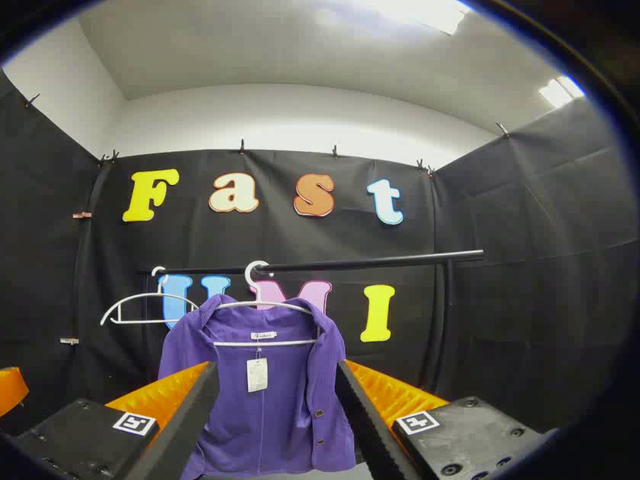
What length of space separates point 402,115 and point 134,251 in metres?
2.350

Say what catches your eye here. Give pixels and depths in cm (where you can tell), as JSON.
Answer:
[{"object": "black rail", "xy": [321, 264], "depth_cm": 43.3}, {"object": "white hanger", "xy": [263, 305]}, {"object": "purple jacket", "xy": [263, 392], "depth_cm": 43.7}]

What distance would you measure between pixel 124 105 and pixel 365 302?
2.454m

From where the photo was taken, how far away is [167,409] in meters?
0.070

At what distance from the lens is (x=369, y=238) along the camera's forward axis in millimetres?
1164

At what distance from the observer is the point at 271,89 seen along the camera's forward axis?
5.728 feet

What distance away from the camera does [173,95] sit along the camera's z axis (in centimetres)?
145.6

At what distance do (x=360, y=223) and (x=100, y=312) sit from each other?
4.495 feet

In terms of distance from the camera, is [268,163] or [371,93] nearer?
[268,163]

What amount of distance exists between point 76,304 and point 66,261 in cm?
25.0

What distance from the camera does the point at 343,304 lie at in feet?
3.409

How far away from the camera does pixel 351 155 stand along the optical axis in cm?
134.5

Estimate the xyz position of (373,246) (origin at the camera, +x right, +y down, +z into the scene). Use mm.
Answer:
(259, 33, 1159)

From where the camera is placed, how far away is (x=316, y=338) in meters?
0.483

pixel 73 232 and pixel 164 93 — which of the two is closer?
pixel 73 232

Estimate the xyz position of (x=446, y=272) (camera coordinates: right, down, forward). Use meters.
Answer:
(0.199, 0.052, 0.342)

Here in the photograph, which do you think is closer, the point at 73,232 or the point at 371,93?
the point at 73,232

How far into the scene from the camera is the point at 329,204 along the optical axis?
116.0cm
